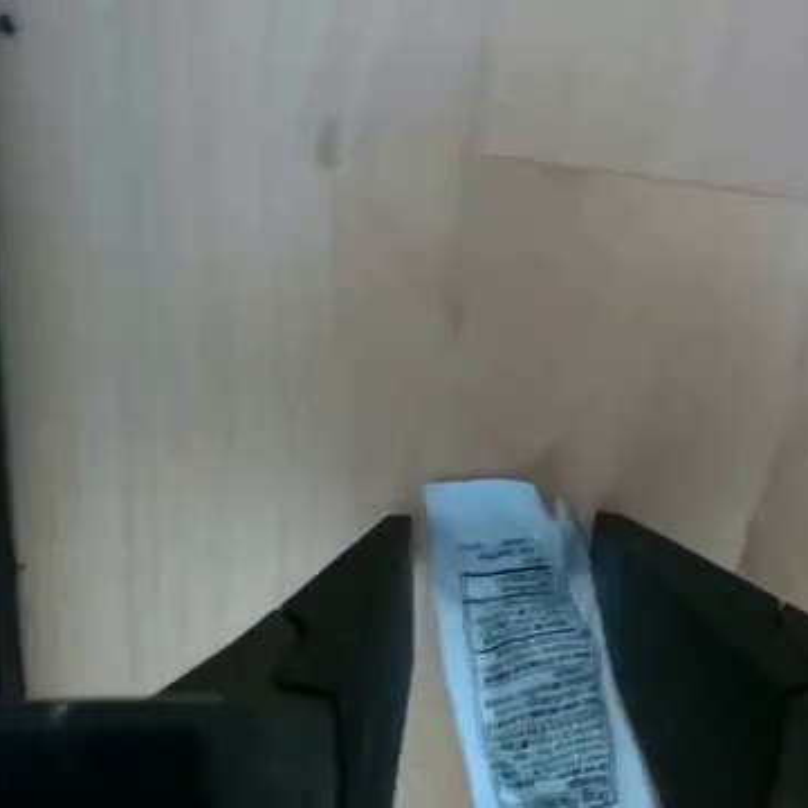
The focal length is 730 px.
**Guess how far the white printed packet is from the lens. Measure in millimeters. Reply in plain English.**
The depth is 100 mm.

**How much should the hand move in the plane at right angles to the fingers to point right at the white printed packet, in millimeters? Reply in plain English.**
Shift it 0 mm right and 9 mm down.

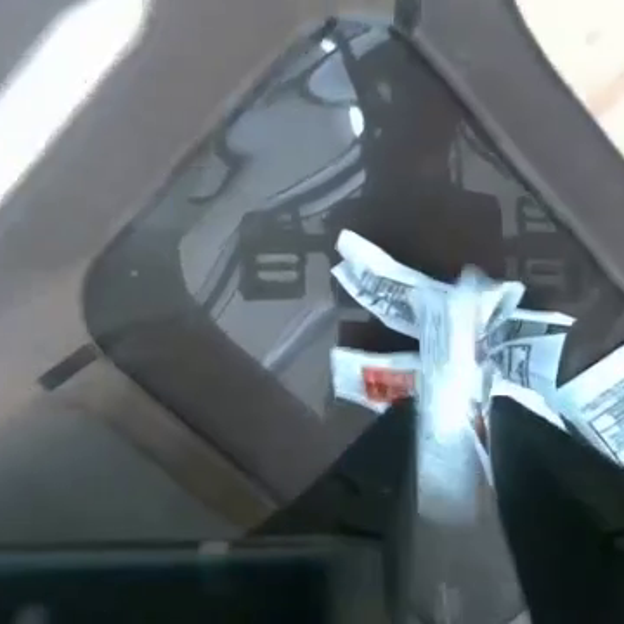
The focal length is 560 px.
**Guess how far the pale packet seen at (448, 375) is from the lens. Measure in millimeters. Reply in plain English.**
The depth is 126 mm.

